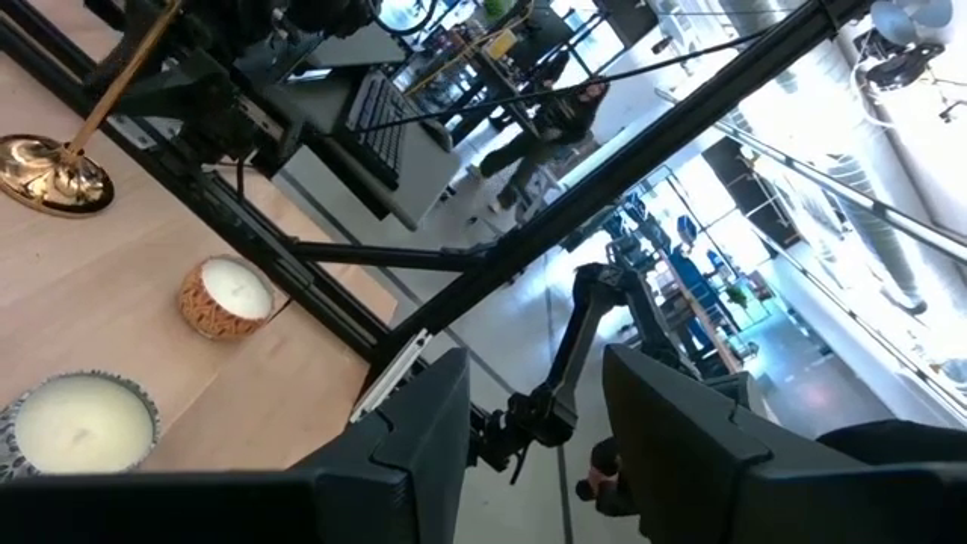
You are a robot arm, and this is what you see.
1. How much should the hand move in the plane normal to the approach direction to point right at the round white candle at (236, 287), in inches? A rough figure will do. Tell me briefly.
Move the gripper 8 in left and 3 in down.
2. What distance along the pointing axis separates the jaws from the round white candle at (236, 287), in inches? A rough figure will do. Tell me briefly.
The round white candle at (236, 287): 9 in.
